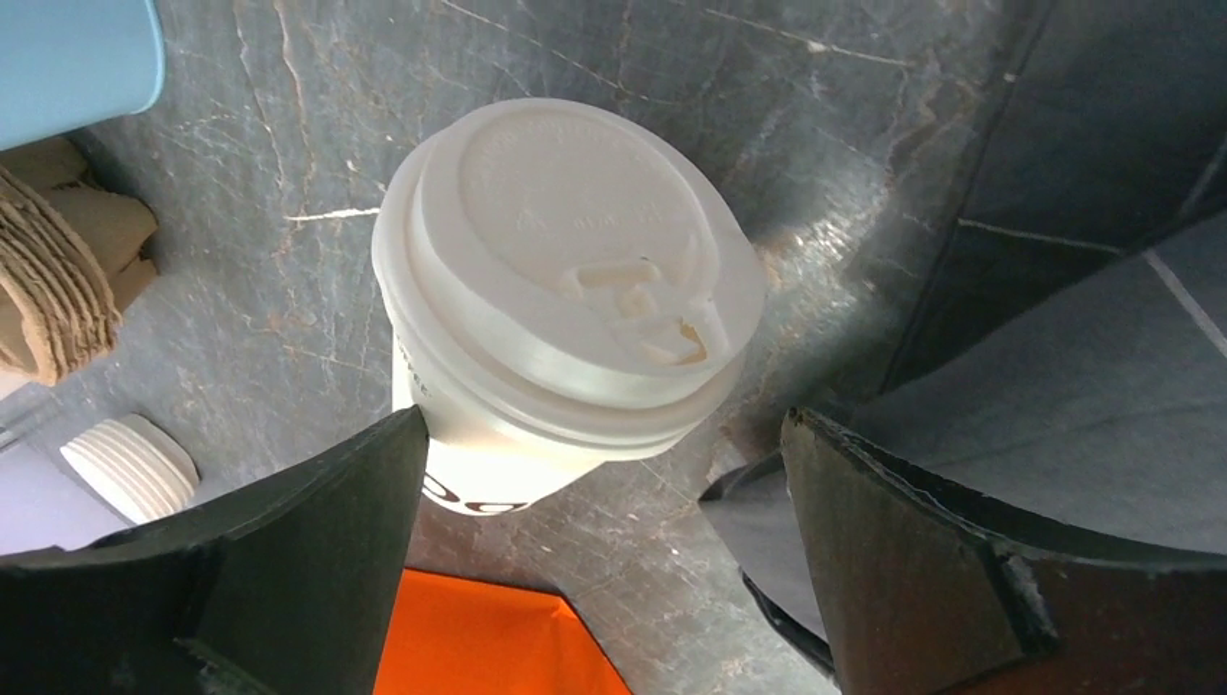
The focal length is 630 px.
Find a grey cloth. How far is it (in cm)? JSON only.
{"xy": [1071, 419], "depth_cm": 11.3}
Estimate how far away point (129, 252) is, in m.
0.297
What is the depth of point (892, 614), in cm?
9.3
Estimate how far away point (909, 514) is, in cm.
8.7
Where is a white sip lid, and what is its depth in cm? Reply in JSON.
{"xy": [573, 283], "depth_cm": 12.0}
